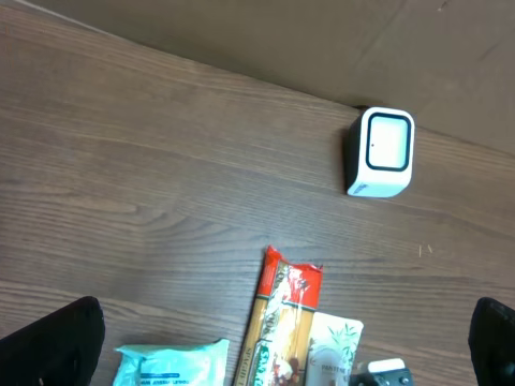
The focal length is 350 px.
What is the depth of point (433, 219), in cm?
59.2
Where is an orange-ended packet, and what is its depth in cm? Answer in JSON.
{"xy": [271, 365], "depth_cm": 42.8}
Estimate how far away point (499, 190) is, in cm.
64.8
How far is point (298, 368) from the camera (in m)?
0.441
